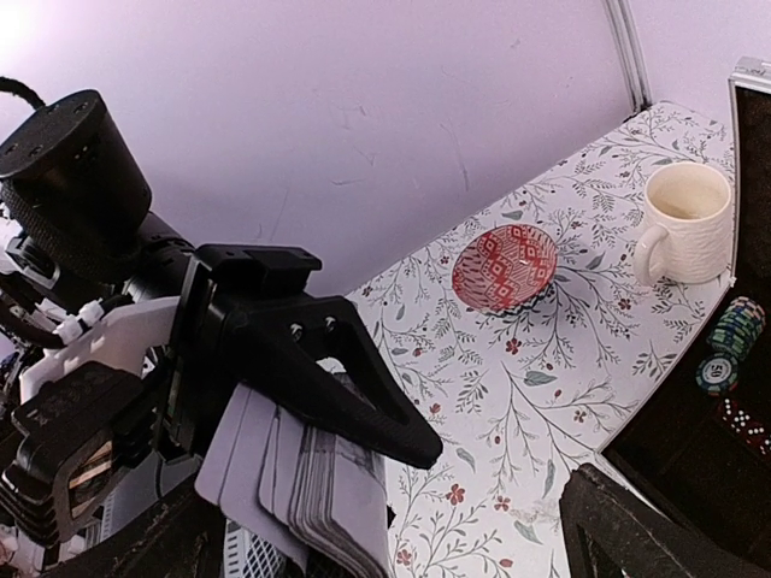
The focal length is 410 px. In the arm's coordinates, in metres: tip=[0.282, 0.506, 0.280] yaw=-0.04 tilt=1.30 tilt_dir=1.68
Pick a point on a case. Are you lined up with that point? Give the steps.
Case: pixel (694, 450)
Where the gripper would land, going straight down: (557, 569)
Gap right in the image ≈ 0.130 m
Gap up in the image ≈ 0.055 m
Image right, in the arm's axes = (cos(yaw), sin(yaw)) = (cos(-0.04), sin(-0.04)) = (0.999, -0.040)
Image up, in the arm's axes = (-sin(yaw), cos(yaw)) = (0.040, 0.999)
Move = gap right × image right + gap up × image up = 0.130 × (0.999, -0.040) + 0.055 × (0.040, 0.999) = (0.132, 0.050) m
Target = tip + move = (0.282, 0.506) + (0.132, 0.050) = (0.414, 0.556) m
Distance to move = √(0.132² + 0.050²) = 0.141 m
Lined up (within 0.02 m)? 0.141 ≥ 0.02, so no
